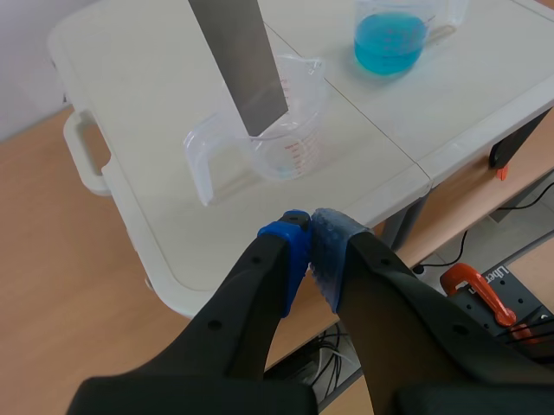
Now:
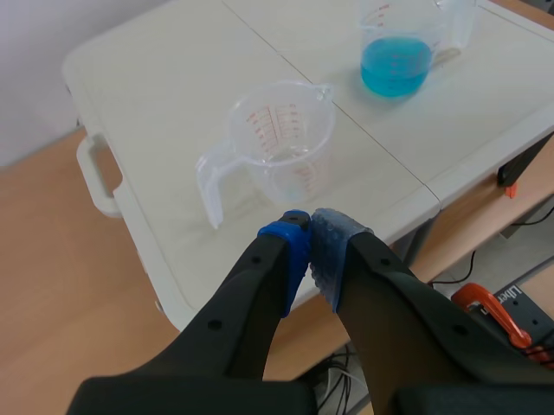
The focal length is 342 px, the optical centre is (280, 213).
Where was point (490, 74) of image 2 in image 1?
[485, 52]
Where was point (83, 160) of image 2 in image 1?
[70, 137]
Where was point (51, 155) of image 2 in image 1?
[39, 134]
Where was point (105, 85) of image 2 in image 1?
[92, 60]
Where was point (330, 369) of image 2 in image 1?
[321, 349]
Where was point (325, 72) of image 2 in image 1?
[317, 48]
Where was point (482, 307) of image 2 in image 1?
[470, 287]
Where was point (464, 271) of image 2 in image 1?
[454, 254]
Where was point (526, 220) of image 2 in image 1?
[517, 204]
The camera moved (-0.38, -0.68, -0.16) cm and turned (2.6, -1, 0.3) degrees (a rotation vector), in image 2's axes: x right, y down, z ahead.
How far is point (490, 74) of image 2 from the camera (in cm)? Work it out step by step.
In image 1: (485, 52)
Lens distortion: small
Corrected for the turn = (485, 52) rotated by (-2.6, 1, -0.3) degrees = (488, 68)
Parallax in y = 68 - 74 = -6 px, too small to triangulate
Depth ~ 38.8 cm
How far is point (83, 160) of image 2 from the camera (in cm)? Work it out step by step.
In image 1: (70, 137)
Lens distortion: small
Corrected for the turn = (70, 137) rotated by (-2.6, 1, -0.3) degrees = (80, 155)
Parallax in y = 155 - 160 = -5 px, too small to triangulate
Depth ~ 42.5 cm
